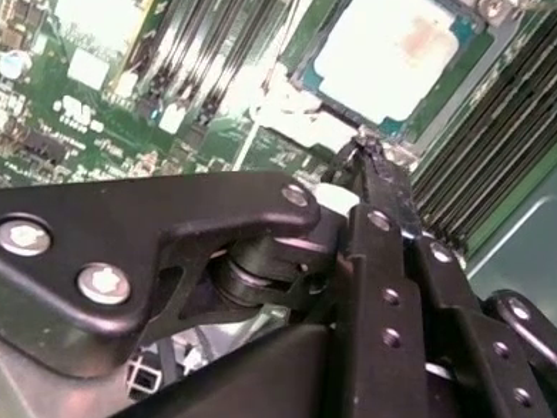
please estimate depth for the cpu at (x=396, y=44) That's 20.8 centimetres.
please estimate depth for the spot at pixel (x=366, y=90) That's 21.8 centimetres.
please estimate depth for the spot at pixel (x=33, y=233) That's 7.7 centimetres.
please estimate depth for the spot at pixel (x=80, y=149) That's 25.1 centimetres.
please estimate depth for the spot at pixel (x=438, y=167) That's 23.8 centimetres.
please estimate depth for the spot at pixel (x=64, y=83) That's 23.6 centimetres.
